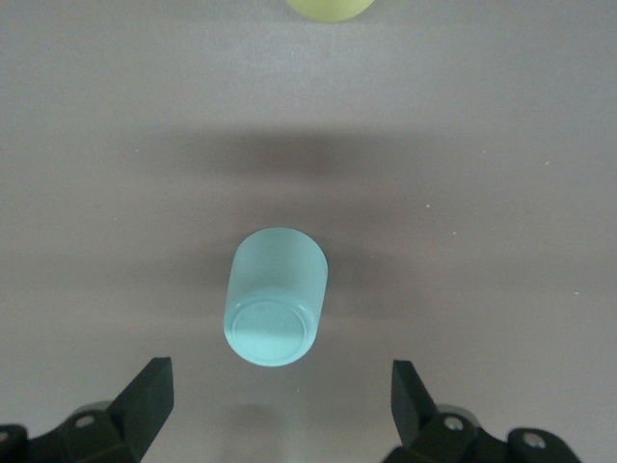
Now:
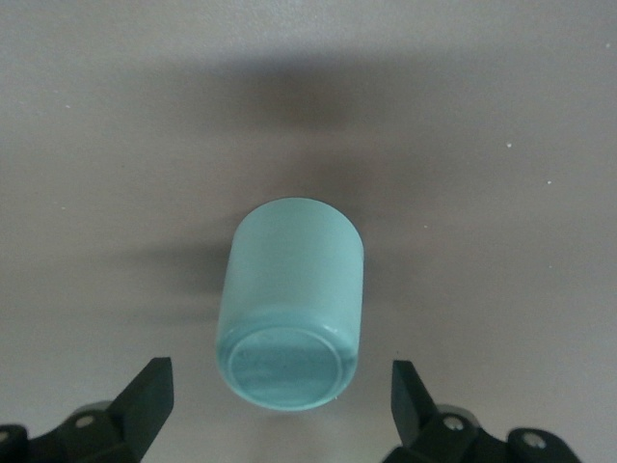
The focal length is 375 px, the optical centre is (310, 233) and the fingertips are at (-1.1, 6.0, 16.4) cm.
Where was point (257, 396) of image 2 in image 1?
[249, 352]
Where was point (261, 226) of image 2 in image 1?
[258, 243]
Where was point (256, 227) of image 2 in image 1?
[255, 243]
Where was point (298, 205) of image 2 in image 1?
[285, 232]
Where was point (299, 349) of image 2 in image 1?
[280, 318]
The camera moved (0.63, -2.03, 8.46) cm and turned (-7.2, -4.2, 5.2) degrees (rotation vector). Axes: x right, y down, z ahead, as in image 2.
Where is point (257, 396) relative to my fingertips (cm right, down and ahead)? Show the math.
Match in image 1: (249, 352)
Lens distortion: small
Corrected for the turn = (249, 352) rotated by (7.2, 4.2, -5.2) degrees = (287, 305)
Disparity in y = 305 - 396 = -91 px
Pixels from centre = 305 - 233 = 72 px
Depth = (focal length * move down - pixels from centre * move ahead) / disparity = (375 * (-2.03) - 72 * 8.46) / (-91) = (-761.25 - 609.12) / (-91) = -1370.37 / (-91) = 15.1 cm
Right of the camera: about -2.2 cm
Down from the camera: about 6.7 cm
Offset = (right, down, depth) - fingertips = (-2.2, 6.7, 15.1) - (-1.1, 6.0, 16.4) = (-1.1, 0.7, -1.3) cm
Would closing now pinch that exact spot? yes
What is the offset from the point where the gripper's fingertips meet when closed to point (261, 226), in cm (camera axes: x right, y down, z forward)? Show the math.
Match in image 1: (258, 243)
Lens distortion: small
Corrected for the turn = (258, 243) rotated by (7.2, 4.2, -5.2) degrees = (285, 199)
Disparity in y = 199 - 226 = -27 px
Pixels from centre = 199 - 233 = -34 px
Depth = (focal length * move down - pixels from centre * move ahead) / disparity = (375 * (-2.03) - (-34) * 8.46) / (-27) = (-761.25 - (-287.64)) / (-27) = -473.61 / (-27) = 17.5 cm
Right of the camera = (x - centre x) * depth / focal length = (261 - 310) * 17.5 / 375 = -2.3 cm
Down from the camera = (y - centre y) * depth / focal length = (226 - 233) * 17.5 / 375 = -0.3 cm
Offset = (right, down, depth) - fingertips = (-2.3, -0.3, 17.5) - (-1.1, 6.0, 16.4) = (-1.2, -6.3, 1.1) cm
Would closing now pinch that exact spot? no
